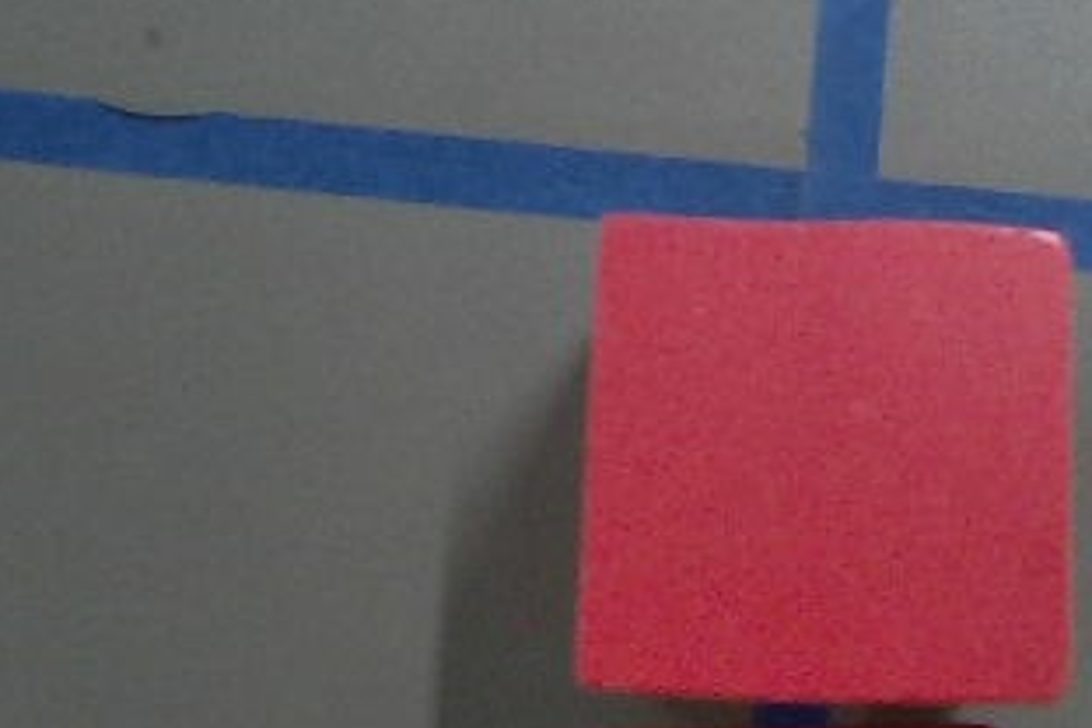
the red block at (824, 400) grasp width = 49 mm
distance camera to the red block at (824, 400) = 167 mm
